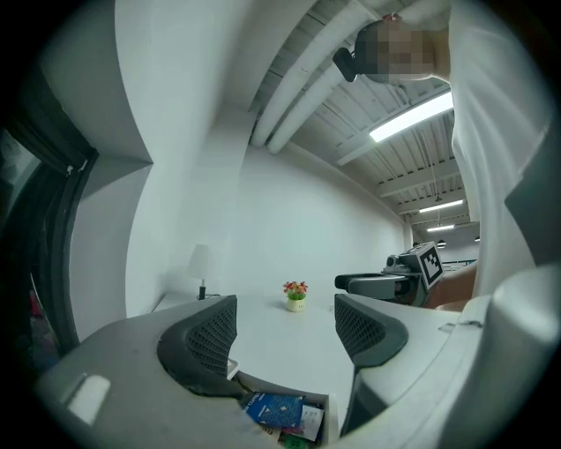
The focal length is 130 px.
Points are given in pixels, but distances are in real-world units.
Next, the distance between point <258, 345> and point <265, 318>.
Approx. 25.1 centimetres
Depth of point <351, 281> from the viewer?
Approx. 17.6 centimetres
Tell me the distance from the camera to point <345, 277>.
Approx. 22.0 centimetres
